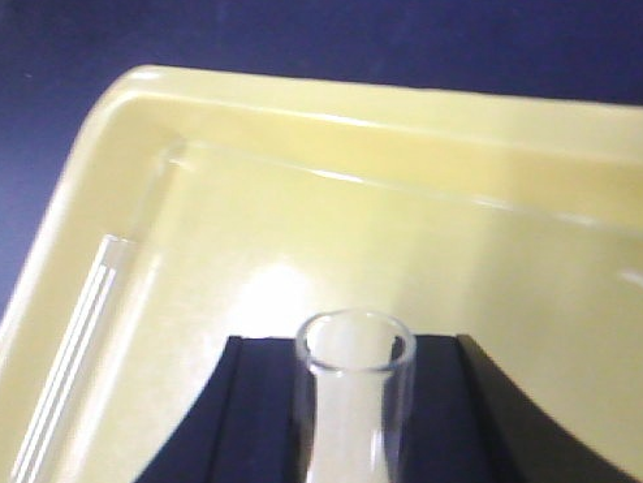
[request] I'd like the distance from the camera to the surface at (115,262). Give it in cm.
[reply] about 30.2 cm
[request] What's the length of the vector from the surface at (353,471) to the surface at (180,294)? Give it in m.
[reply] about 0.200 m
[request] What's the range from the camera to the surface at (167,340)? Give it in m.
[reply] about 0.280 m
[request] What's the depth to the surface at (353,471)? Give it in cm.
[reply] about 9.3 cm
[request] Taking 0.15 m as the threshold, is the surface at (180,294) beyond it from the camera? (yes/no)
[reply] yes
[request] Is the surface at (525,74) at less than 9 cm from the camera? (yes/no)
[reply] no
